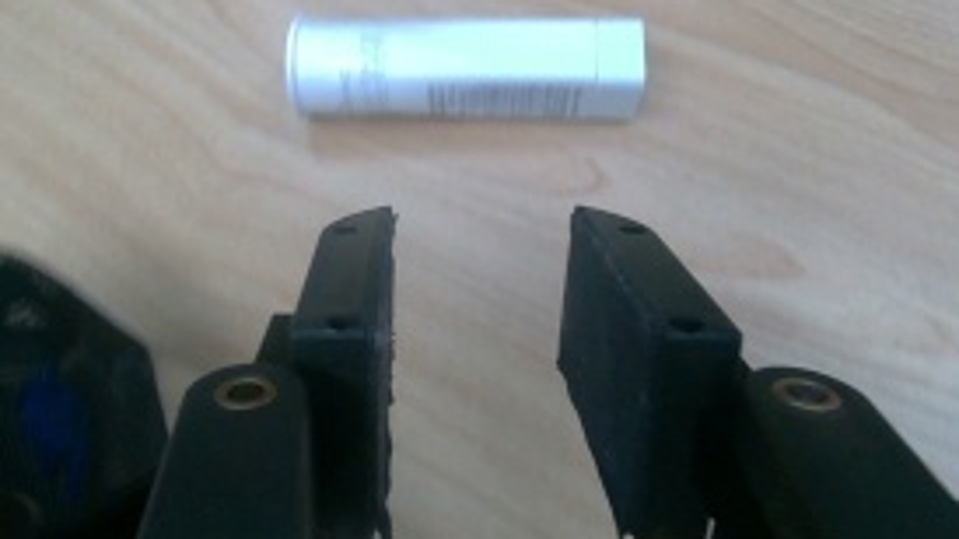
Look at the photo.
the white tube at x=467, y=68 est. width - 1 inch
the white tube at x=467, y=68 maximum length - 3 inches
depth of the white tube at x=467, y=68 - 7 inches
